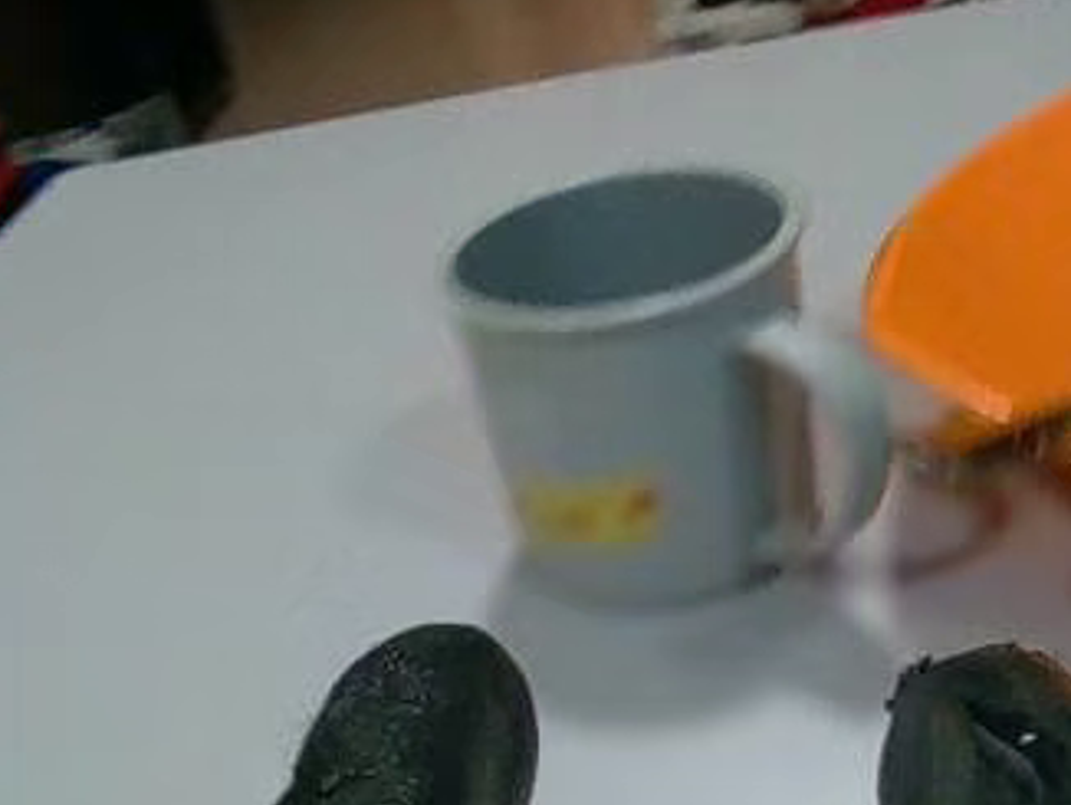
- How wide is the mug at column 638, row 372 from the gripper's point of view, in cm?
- 8 cm
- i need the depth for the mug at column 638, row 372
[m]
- 0.28 m
